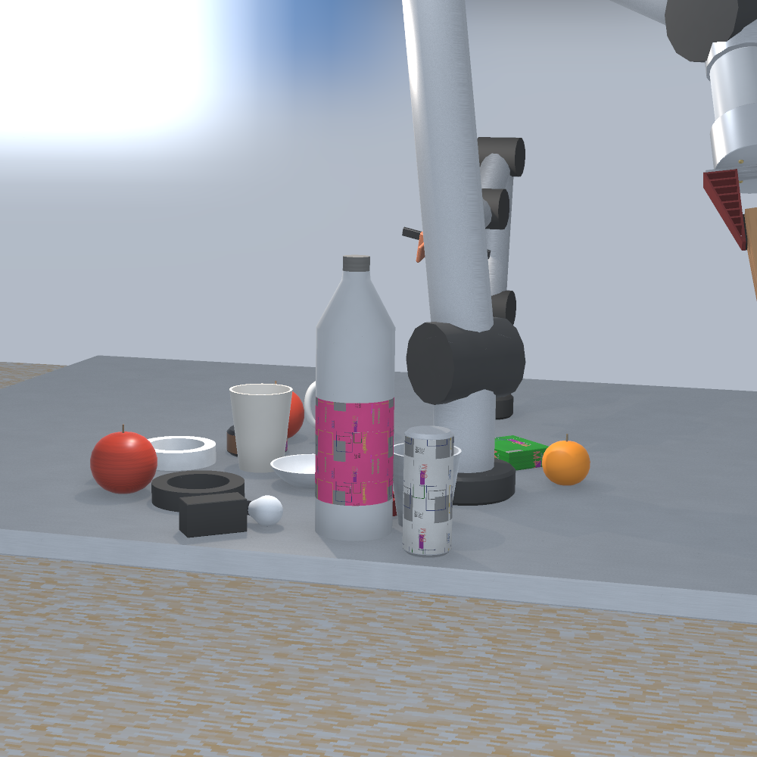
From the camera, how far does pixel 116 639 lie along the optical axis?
3184mm

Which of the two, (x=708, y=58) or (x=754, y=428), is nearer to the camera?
(x=708, y=58)

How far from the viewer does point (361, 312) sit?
1523mm

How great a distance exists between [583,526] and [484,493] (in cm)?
13.9

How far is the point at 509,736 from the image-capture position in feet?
8.85

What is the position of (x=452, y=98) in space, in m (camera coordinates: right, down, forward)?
(0.089, -0.337, 1.699)

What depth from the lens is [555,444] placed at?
1.80 m

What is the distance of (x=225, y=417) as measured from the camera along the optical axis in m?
2.21

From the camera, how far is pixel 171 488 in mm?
1676

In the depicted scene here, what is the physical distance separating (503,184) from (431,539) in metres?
0.82

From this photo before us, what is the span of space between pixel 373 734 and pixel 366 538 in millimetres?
1248

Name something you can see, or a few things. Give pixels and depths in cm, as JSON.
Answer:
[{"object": "cup", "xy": [260, 424], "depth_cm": 183.9}, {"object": "bottle", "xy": [354, 410], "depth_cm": 153.0}]

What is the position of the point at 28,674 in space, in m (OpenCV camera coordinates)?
(-0.740, 0.625, 2.975)

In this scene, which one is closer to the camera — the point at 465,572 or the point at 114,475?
the point at 465,572

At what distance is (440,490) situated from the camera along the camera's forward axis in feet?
4.87

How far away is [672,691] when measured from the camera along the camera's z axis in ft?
9.61

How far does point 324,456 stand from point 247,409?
1.005 ft

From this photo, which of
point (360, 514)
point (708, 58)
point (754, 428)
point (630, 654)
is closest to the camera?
point (708, 58)
